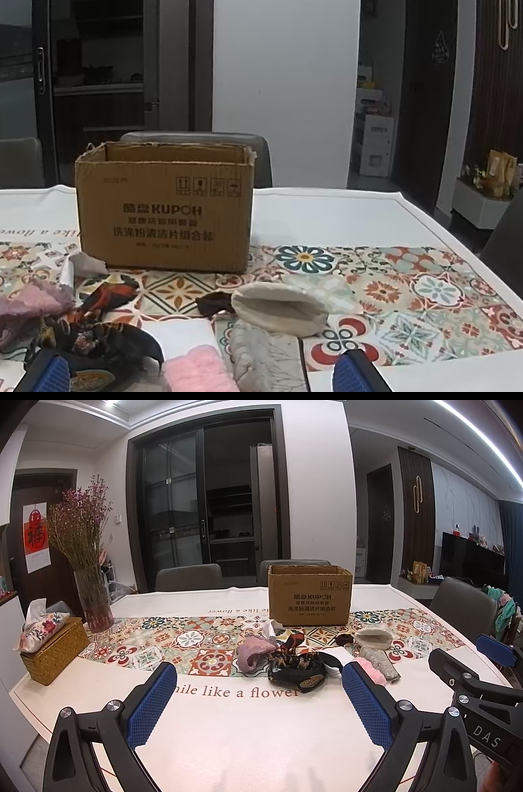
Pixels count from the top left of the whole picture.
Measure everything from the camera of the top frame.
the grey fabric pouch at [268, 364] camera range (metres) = 0.381
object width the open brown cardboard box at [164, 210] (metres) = 0.233
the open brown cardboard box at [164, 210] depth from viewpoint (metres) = 0.534
